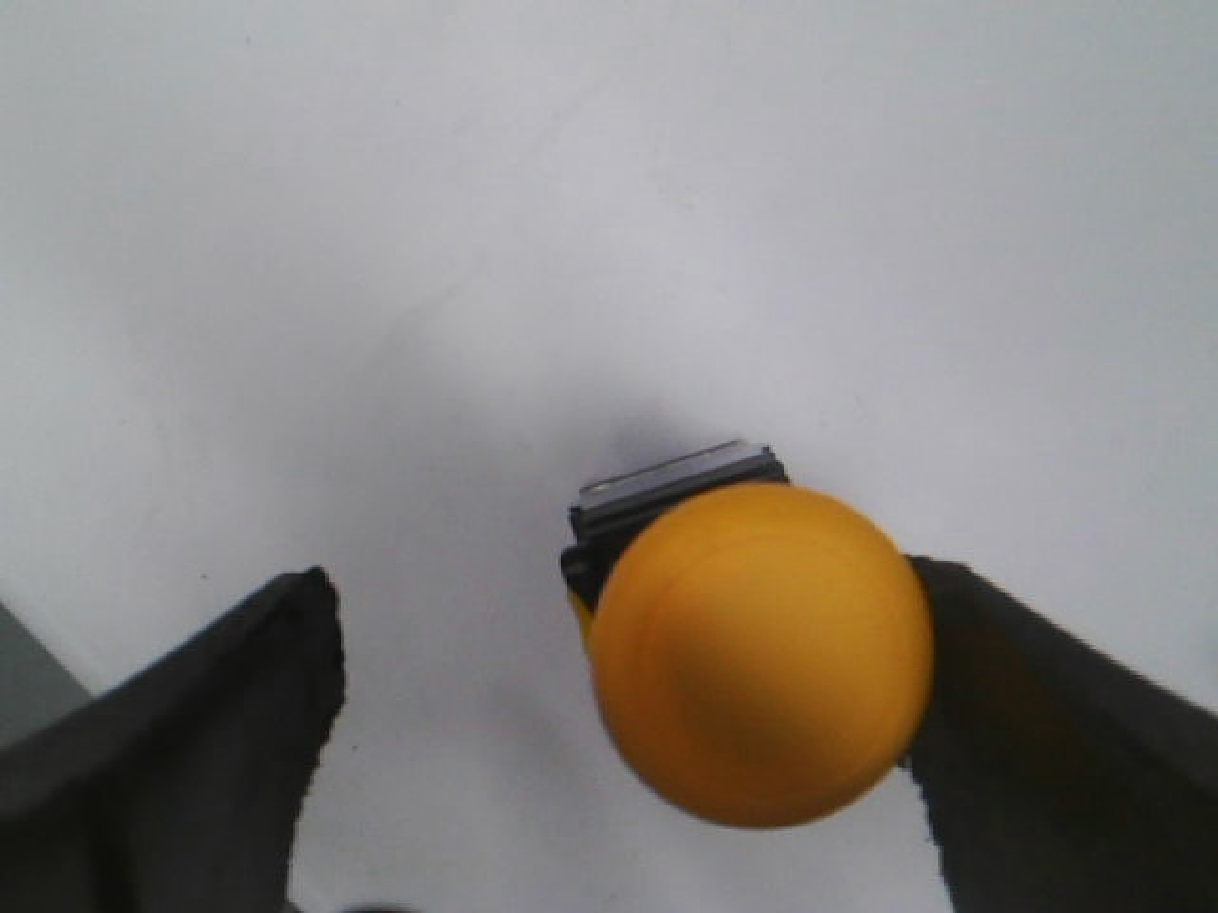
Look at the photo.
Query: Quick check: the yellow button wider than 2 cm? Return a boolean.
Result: True
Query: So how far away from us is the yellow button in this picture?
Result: 10.2 cm
